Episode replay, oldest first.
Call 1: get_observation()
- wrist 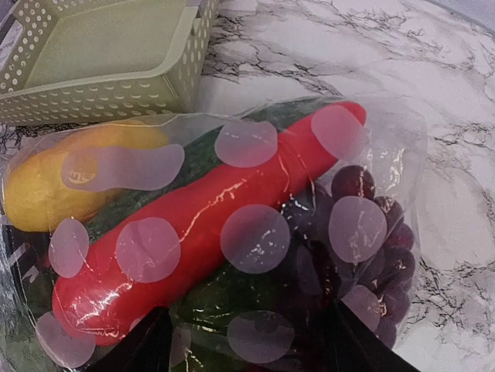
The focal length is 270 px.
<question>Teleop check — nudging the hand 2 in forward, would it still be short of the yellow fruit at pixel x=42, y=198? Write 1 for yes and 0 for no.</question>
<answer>0</answer>
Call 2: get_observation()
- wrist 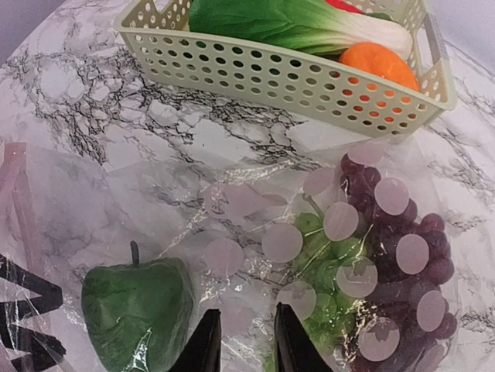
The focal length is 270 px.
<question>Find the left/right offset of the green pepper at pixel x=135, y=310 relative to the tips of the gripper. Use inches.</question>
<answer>left 2.3 in</answer>
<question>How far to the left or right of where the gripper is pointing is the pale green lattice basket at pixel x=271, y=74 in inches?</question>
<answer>right 0.8 in</answer>
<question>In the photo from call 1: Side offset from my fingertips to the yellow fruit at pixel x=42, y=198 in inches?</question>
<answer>left 4.0 in</answer>
